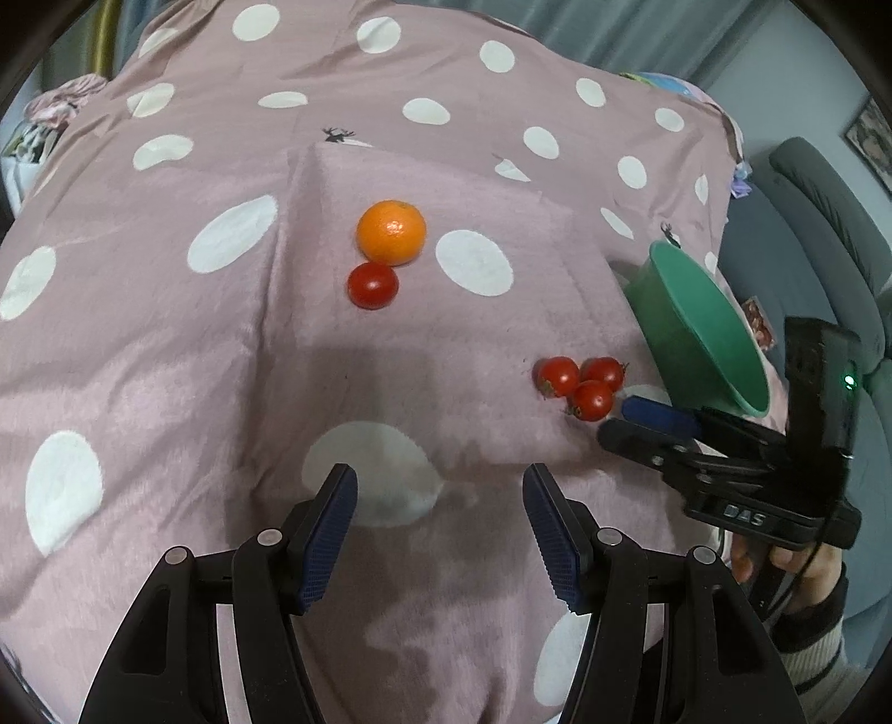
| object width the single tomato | 3cm |
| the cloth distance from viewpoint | 14cm |
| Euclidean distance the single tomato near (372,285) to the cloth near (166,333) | 12cm |
